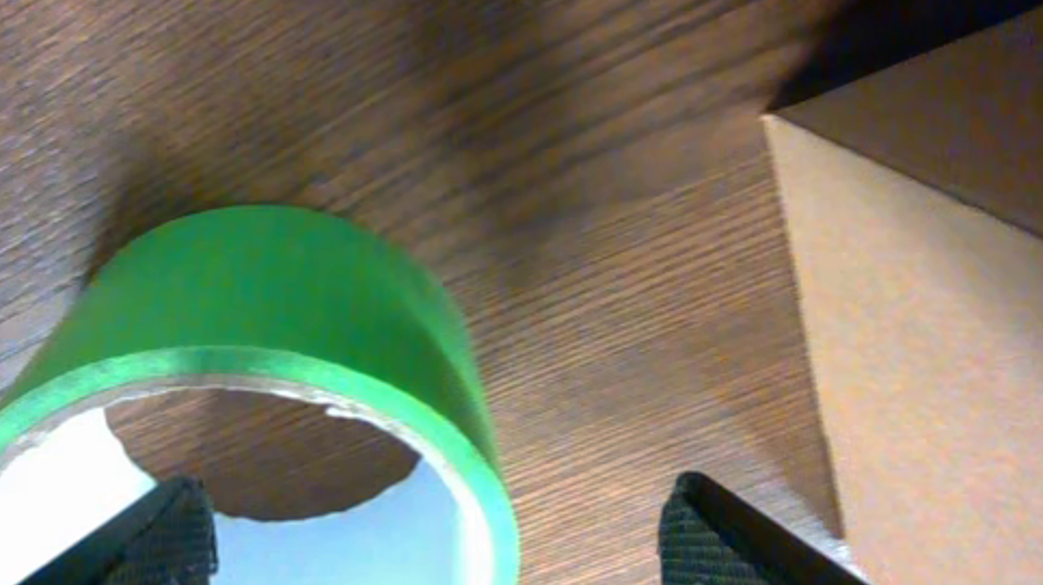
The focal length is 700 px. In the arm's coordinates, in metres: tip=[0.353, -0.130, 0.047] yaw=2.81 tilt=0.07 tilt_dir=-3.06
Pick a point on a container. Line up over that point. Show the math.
Container: at (962, 283)
Spot straight below the gripper: (437, 467)
Offset right in the picture ≈ 0.068 m
Offset up in the picture ≈ 0.031 m
Picture right, in the arm's axes = (cos(yaw), sin(yaw)) = (cos(2.81), sin(2.81)) = (-0.946, 0.326)
Picture up, in the arm's axes = (-sin(yaw), cos(yaw)) = (-0.326, -0.946)
Move = offset right × picture right + offset up × picture up = 0.068 × (-0.946, 0.326) + 0.031 × (-0.326, -0.946) = (-0.074, -0.007) m
Target = tip + move = (0.353, -0.130) + (-0.074, -0.007) = (0.279, -0.137) m
Distance to move = √((-0.074)² + (-0.007)²) = 0.074 m
Already lined up (within 0.02 m)? 0.074 ≥ 0.02, so no
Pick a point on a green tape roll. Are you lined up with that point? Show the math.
Green tape roll: at (273, 370)
Spot straight below the gripper: (437, 467)
Offset right in the picture ≈ -0.022 m
Offset up in the picture ≈ 0.018 m
Picture right, in the arm's axes = (cos(yaw), sin(yaw)) = (cos(2.81), sin(2.81)) = (-0.946, 0.326)
Picture up, in the arm's axes = (-sin(yaw), cos(yaw)) = (-0.326, -0.946)
Move = offset right × picture right + offset up × picture up = -0.022 × (-0.946, 0.326) + 0.018 × (-0.326, -0.946) = (0.015, -0.024) m
Target = tip + move = (0.353, -0.130) + (0.015, -0.024) = (0.368, -0.154) m
Distance to move = √(0.015² + (-0.024)²) = 0.028 m
Lined up (within 0.02 m)? 0.028 ≥ 0.02, so no
